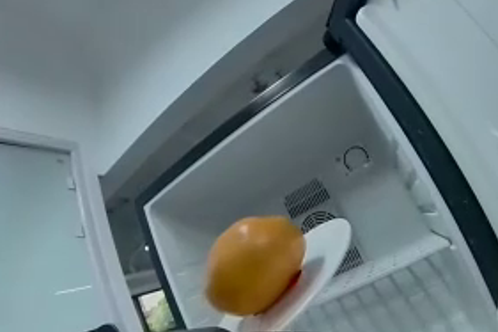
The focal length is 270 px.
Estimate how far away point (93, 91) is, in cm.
188.6
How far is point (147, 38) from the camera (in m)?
1.593
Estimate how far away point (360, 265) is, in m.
0.474
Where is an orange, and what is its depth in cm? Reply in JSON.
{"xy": [256, 260], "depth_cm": 17.3}
